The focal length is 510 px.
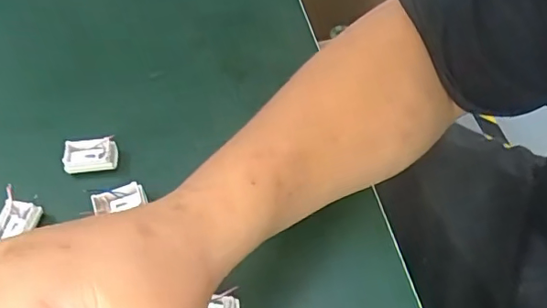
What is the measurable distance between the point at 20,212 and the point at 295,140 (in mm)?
208

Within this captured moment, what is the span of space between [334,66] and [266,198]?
10.4 cm

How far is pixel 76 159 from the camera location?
386 millimetres

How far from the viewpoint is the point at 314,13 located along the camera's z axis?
1.43 m

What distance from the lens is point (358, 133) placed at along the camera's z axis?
0.30 metres

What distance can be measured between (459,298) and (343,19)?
4.026 ft

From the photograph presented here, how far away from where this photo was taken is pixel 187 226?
9.15 inches

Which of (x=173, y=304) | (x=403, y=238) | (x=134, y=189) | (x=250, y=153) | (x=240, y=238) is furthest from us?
(x=403, y=238)

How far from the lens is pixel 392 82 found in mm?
312

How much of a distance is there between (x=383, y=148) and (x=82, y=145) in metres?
0.22

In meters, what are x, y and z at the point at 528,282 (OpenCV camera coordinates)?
(0.173, 0.087, 0.332)

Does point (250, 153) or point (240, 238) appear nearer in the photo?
point (240, 238)

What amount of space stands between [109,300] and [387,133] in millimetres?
188

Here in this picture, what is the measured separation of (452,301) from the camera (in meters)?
0.39

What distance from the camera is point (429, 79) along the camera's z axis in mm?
329

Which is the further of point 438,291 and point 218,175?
point 438,291

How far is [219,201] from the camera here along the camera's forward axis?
25.0 cm

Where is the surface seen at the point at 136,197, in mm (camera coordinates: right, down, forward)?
(-95, 30, 362)

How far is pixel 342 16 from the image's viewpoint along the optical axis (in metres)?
1.50

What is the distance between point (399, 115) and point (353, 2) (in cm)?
124.8

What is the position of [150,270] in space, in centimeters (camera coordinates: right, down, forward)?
(-5.0, 4.8, 21.1)

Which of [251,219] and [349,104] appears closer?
[251,219]

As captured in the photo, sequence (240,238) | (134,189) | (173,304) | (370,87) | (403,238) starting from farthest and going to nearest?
(403,238), (134,189), (370,87), (240,238), (173,304)
